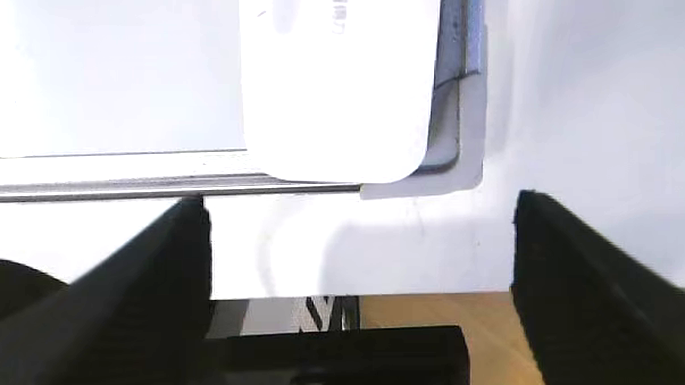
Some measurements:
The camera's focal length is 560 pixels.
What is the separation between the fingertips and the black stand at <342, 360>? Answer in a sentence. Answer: It's 7.1 inches.
